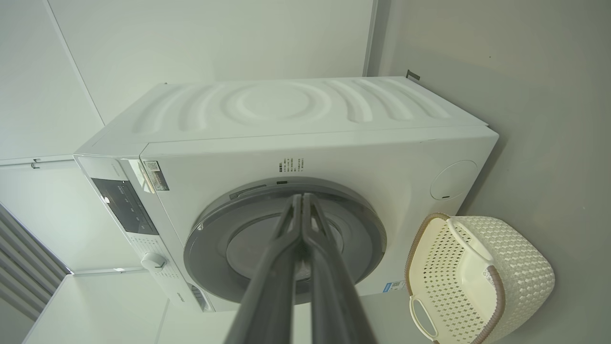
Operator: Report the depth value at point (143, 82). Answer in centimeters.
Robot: 81.3
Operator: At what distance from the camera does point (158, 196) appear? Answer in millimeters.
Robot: 372
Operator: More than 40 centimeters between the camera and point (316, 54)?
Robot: Yep.
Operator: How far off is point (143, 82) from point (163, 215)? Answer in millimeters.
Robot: 653
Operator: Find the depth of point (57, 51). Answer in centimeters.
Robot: 71.4
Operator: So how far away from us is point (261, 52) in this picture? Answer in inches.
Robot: 31.6
